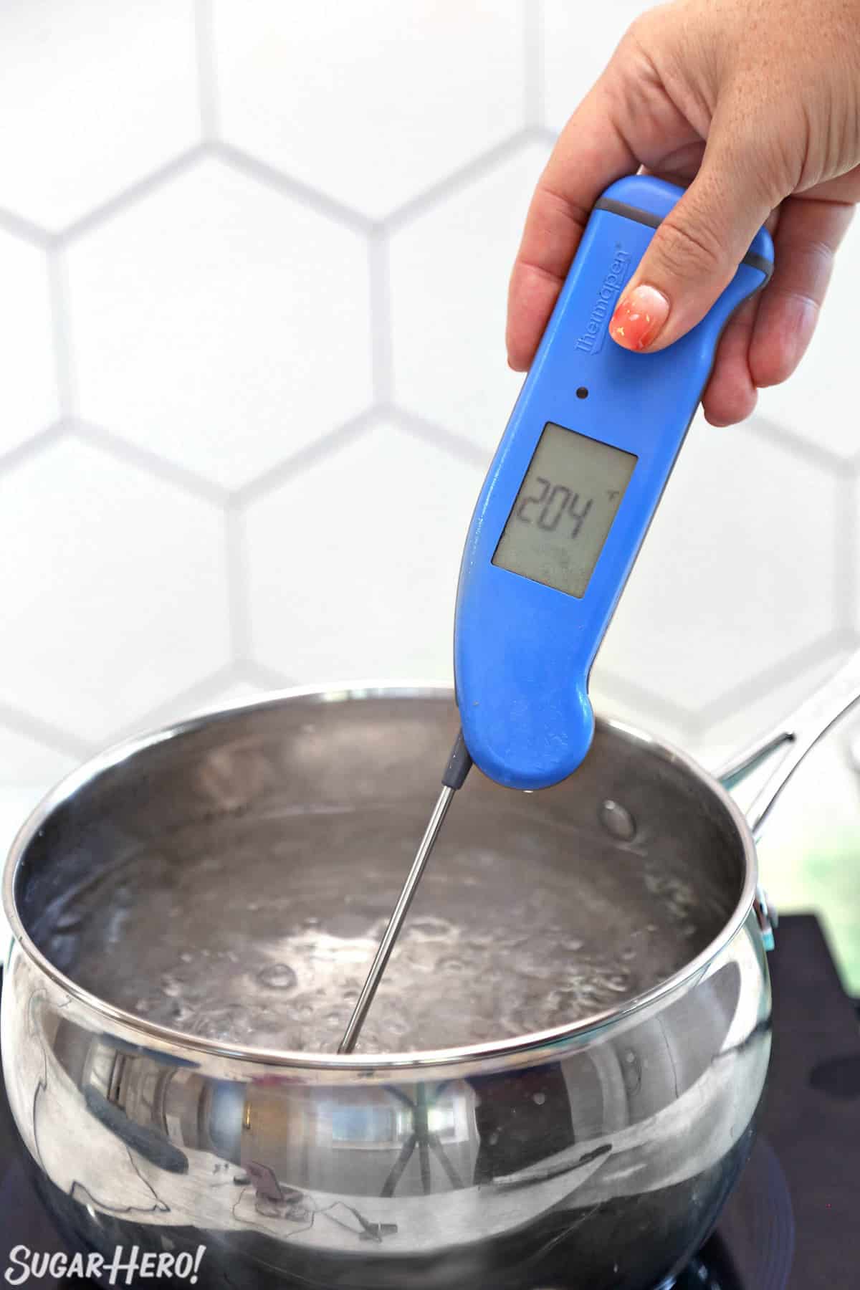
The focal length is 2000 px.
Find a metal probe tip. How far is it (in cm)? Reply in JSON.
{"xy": [408, 891], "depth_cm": 51.0}
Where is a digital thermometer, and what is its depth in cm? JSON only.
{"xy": [564, 517], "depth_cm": 50.3}
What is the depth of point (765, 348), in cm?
60.0
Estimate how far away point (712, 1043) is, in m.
0.457
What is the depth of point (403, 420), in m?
0.720
